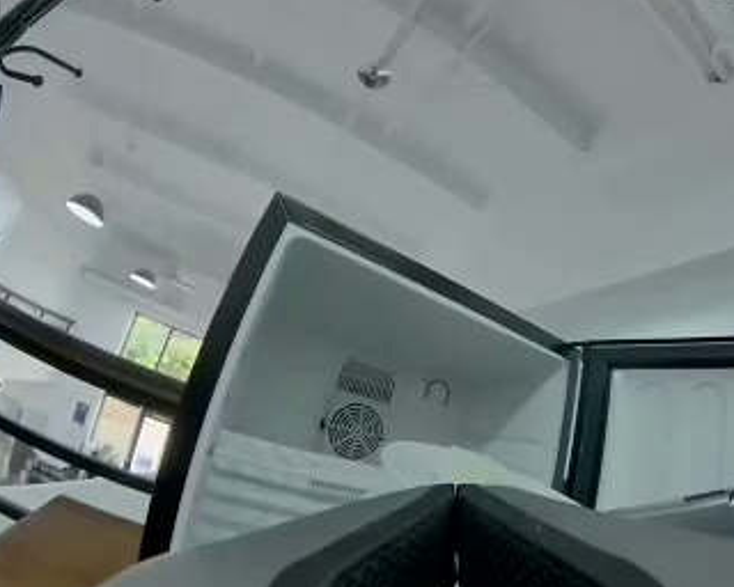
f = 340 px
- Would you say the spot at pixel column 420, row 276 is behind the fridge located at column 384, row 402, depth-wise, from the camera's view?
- No
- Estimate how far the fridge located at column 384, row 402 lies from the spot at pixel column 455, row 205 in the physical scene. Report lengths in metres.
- I'd say 4.13 m.
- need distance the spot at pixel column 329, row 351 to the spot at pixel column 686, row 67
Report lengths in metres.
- My estimate is 3.81 m.
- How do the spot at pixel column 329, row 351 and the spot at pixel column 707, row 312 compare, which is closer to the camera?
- The spot at pixel column 329, row 351 is closer to the camera.
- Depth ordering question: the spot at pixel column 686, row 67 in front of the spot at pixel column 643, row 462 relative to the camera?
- No
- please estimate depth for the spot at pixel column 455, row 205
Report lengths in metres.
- That's 4.31 m.
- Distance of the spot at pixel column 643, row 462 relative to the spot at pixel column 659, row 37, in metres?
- Around 3.58 m.
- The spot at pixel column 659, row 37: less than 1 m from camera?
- No
